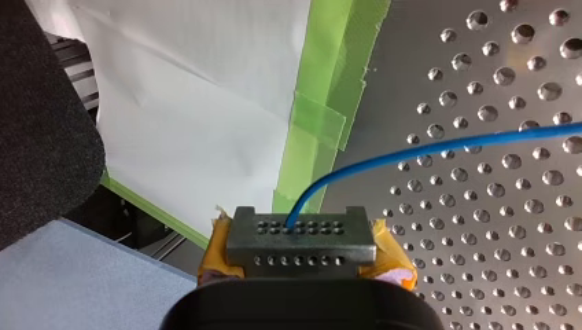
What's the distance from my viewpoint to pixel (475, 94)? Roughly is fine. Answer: 0.20 m.
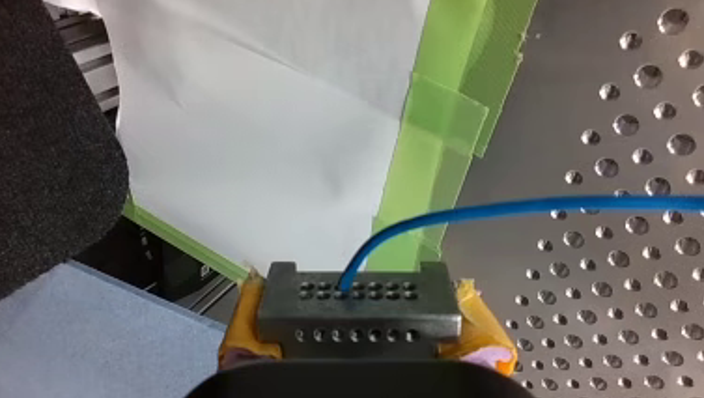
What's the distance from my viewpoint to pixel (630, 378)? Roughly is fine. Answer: 0.28 m.
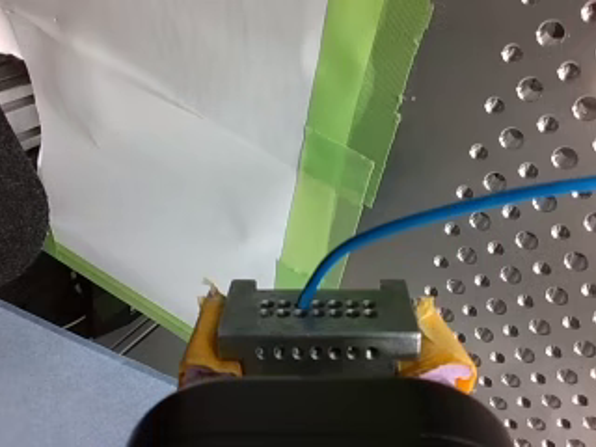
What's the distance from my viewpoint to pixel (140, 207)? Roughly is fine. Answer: 0.40 m.
